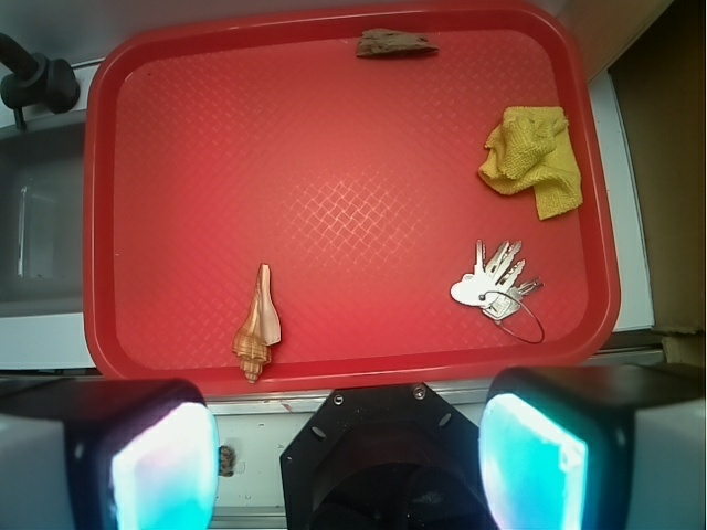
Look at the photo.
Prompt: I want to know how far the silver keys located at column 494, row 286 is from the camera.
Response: About 300 millimetres

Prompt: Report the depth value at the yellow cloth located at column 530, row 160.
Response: About 279 millimetres

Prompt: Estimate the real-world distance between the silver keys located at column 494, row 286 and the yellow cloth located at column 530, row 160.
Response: About 104 millimetres

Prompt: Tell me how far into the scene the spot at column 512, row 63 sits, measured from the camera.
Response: About 311 millimetres

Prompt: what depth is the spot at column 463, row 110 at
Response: About 310 millimetres

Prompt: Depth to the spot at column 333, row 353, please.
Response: About 299 millimetres

